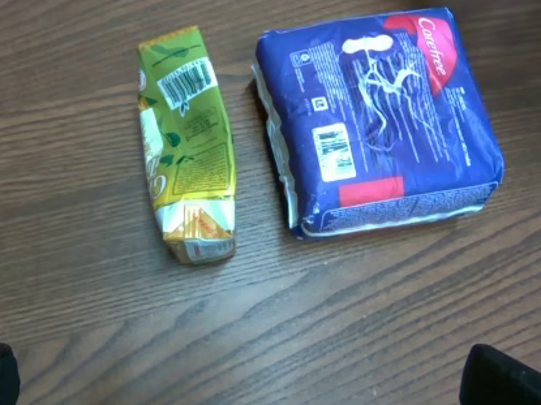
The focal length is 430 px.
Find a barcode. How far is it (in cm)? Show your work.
Position in the image: (192, 80)
Edges: (164, 95), (212, 68)
Size in the image = sqrt((212 - 164)^2 + (95 - 68)^2) = 55 px
Actual size: about 3.3 cm
Depth = focal length * actual size / size in the image = 430 * 3.3 / 55 = 25.8 cm
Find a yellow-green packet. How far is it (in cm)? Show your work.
Position in the image: (185, 128)
Edges: (173, 33), (203, 262)
Size in the image = sqrt((203 - 173)^2 + (262 - 33)^2) = 231 px
Actual size: about 13.5 cm
Depth = focal length * actual size / size in the image = 430 * 13.5 / 231 = 25.1 cm
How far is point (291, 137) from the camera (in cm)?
25.1
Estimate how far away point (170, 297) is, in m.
0.27
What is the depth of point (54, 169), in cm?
28.6
